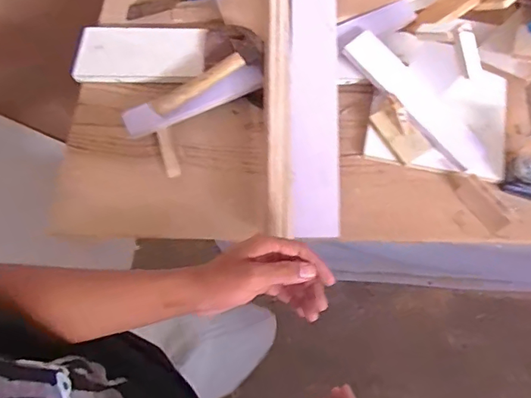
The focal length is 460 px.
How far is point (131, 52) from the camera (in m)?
0.855
